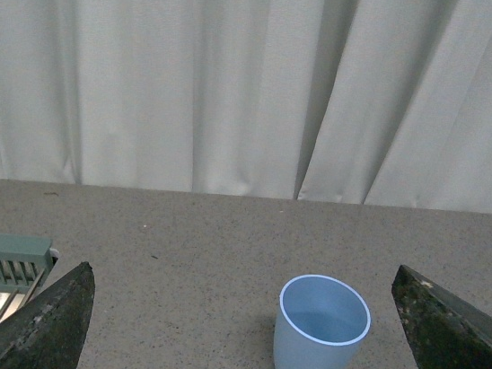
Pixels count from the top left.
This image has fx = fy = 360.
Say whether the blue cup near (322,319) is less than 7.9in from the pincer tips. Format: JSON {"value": false}
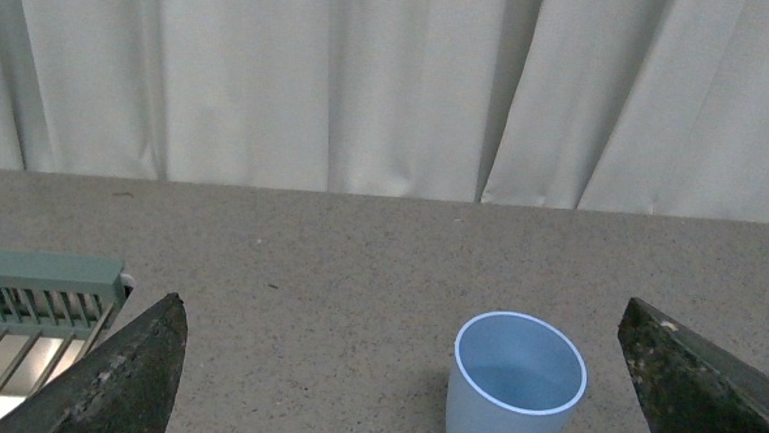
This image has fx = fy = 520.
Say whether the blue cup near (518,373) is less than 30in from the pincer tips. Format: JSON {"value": true}
